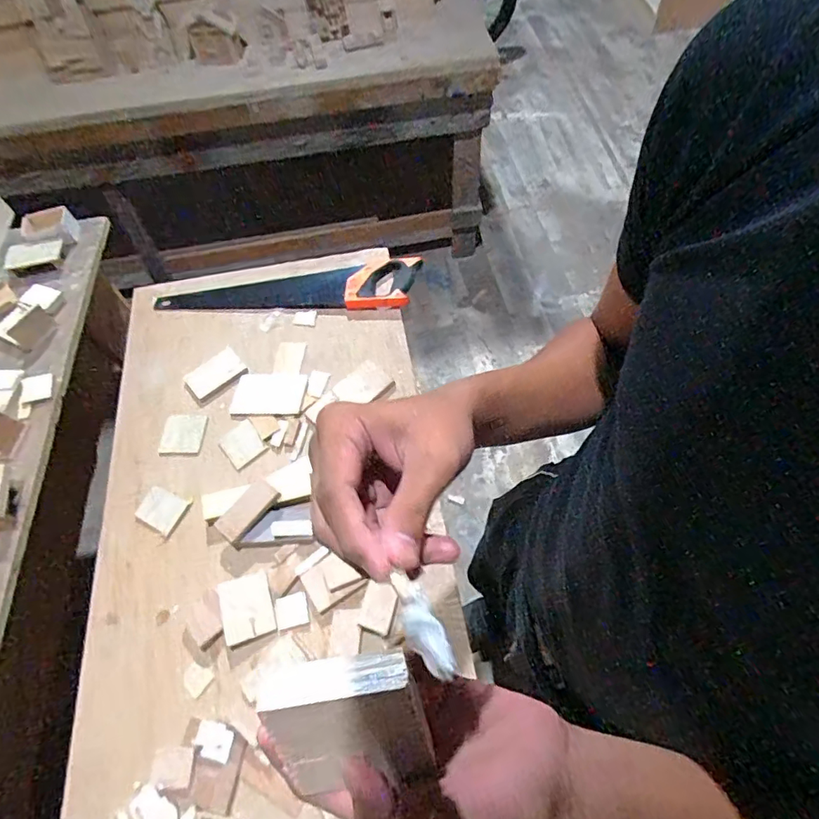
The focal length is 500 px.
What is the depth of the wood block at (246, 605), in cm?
69.6
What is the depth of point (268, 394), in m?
0.847
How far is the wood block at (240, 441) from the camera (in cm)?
83.8
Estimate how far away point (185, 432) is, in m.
0.846
